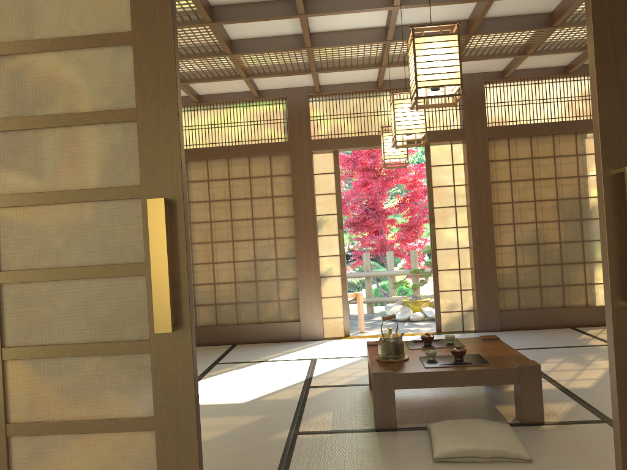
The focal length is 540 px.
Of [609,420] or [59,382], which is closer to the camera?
[59,382]

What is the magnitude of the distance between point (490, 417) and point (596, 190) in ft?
13.0

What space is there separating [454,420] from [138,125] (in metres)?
2.61

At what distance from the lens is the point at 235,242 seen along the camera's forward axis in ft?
21.4

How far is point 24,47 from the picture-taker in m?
1.28

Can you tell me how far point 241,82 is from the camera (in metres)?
6.11

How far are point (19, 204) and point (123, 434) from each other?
59cm

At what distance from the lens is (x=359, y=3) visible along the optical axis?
4124mm

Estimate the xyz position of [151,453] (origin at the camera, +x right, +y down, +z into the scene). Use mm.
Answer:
(-376, 508, 1261)

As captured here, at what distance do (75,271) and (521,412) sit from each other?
9.28 feet

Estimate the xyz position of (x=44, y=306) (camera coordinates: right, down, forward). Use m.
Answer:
(-0.63, 0.17, 1.28)

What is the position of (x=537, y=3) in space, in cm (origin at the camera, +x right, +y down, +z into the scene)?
(188, -193, 454)

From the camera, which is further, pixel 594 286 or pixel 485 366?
pixel 594 286

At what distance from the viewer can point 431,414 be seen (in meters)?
3.51

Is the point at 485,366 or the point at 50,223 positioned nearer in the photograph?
the point at 50,223

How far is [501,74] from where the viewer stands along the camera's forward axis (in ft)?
20.5

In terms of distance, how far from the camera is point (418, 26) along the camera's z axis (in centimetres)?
257

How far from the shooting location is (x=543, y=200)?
630 cm

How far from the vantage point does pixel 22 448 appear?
1.28 metres

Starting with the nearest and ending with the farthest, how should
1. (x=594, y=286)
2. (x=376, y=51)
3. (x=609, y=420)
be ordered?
1. (x=609, y=420)
2. (x=376, y=51)
3. (x=594, y=286)

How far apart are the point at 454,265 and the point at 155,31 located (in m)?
5.67

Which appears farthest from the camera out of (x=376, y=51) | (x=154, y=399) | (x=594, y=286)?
(x=594, y=286)

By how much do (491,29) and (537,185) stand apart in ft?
7.31
